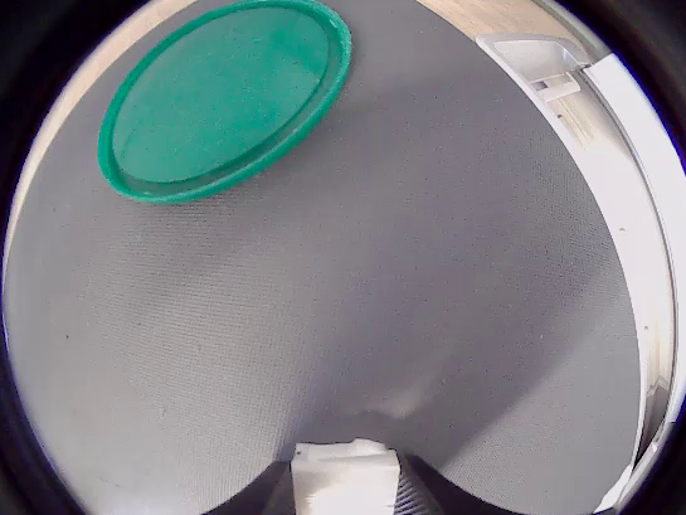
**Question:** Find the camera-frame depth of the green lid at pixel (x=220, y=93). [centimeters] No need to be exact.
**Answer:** Looks like 8 cm.

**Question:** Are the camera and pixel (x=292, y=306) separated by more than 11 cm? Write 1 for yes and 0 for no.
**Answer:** 0

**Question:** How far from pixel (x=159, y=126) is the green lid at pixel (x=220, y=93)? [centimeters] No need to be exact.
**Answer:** I'd say 2 cm.

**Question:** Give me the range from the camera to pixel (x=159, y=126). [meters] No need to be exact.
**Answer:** It's roughly 0.08 m from the lens.

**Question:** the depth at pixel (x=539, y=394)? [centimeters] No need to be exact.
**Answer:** Somewhere near 8 cm.

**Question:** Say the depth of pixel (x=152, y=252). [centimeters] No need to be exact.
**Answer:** It's about 8 cm away.

